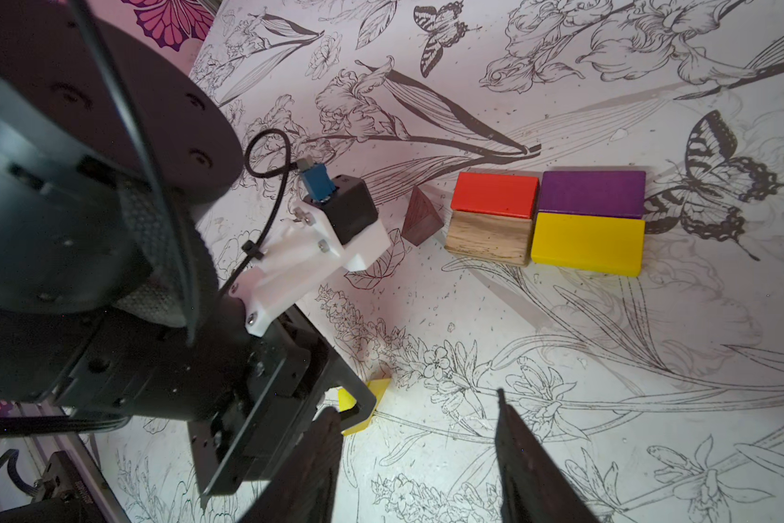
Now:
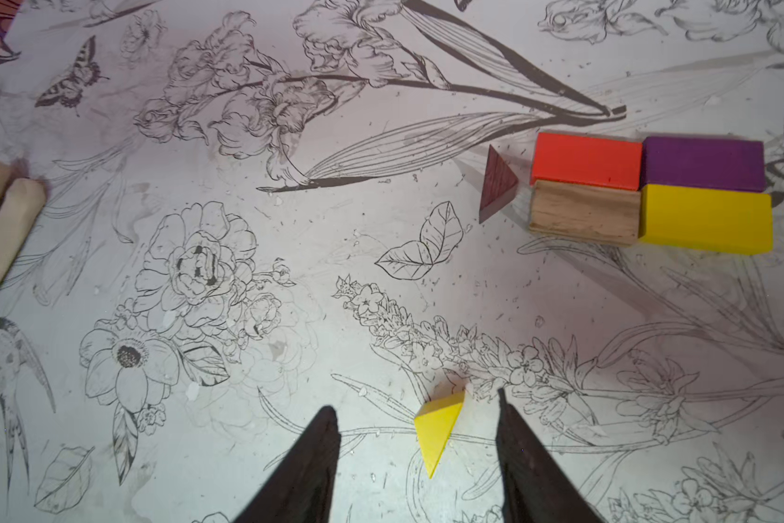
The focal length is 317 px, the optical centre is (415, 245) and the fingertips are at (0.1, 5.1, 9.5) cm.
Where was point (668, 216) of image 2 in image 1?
[552, 240]
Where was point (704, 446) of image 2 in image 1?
[572, 450]
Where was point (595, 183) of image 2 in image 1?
[496, 212]
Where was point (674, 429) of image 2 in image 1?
[548, 430]
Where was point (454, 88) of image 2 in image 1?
[412, 139]
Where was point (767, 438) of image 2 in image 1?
[633, 451]
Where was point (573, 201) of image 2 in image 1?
[478, 228]
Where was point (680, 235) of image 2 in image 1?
[561, 257]
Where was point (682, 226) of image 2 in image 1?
[563, 249]
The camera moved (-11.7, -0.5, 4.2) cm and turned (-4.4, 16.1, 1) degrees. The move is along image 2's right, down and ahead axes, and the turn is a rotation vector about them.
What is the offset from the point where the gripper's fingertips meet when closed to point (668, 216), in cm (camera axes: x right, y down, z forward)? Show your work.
Same point in image 1: (552, 240)
Lens distortion: small
Corrected for the turn = (552, 240) rotated by (4.4, -16.1, -1) degrees = (455, 215)
Disparity in x = 455 - 668 = -213 px
Pixels from centre = 455 - 415 = 40 px
Depth = (focal length * move right - pixels from centre * move ahead) / disparity = (317 * (-11.7) - 40 * 4.2) / (-213) = (-3708.9 - 168) / (-213) = -3876.9 / (-213) = 18.2 cm
Right of the camera ≈ 14.6 cm
Down from the camera ≈ -1.5 cm
Offset = (right, down, depth) - fingertips = (14.6, -1.5, 18.2) - (0.1, 5.1, 9.5) = (14.5, -6.6, 8.7) cm
Is that point where the fingertips would close? no
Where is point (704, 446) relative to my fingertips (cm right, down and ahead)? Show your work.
Same point in image 1: (572, 450)
Lens distortion: small
Corrected for the turn = (572, 450) rotated by (4.4, -16.1, -1) degrees = (471, 399)
Disparity in x = 471 - 704 = -233 px
Pixels from centre = 471 - 415 = 56 px
Depth = (focal length * move right - pixels from centre * move ahead) / disparity = (317 * (-11.7) - 56 * 4.2) / (-233) = (-3708.9 - 235.2) / (-233) = -3944.1 / (-233) = 16.9 cm
Right of the camera ≈ 15.5 cm
Down from the camera ≈ 10.1 cm
Offset = (right, down, depth) - fingertips = (15.5, 10.1, 16.9) - (0.1, 5.1, 9.5) = (15.4, 5.0, 7.4) cm
Is that point where the fingertips would close? no
